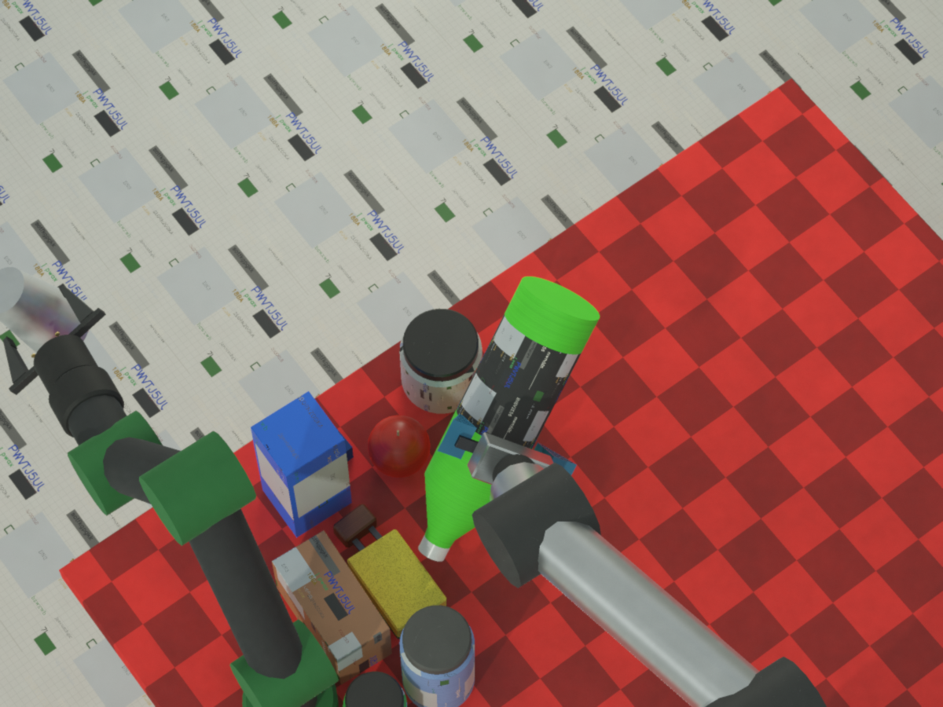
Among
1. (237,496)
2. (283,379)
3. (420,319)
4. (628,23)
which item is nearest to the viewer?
(237,496)

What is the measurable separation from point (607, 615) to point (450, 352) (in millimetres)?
452

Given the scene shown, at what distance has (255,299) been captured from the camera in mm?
3570

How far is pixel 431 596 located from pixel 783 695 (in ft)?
1.675

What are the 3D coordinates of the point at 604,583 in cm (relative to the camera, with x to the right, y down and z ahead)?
(12.3, 21.3, 239.2)

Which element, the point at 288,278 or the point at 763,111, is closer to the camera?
the point at 763,111

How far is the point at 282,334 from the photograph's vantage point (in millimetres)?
3547

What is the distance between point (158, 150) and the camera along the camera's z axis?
12.043 feet

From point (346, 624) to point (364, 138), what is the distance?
3.948 ft

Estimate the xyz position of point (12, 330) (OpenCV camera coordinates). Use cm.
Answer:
(-48.1, -2.4, 270.7)

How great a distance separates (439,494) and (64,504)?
93.8 cm

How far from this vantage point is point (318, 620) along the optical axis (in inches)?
103.42

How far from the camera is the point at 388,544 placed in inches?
106.98

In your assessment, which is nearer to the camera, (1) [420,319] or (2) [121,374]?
(1) [420,319]

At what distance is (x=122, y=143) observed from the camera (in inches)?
144.71

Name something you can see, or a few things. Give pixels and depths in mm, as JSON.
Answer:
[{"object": "jar", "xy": [438, 359], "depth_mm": 2736}]

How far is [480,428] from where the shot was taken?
2.625m

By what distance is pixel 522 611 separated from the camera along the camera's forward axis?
2716 mm
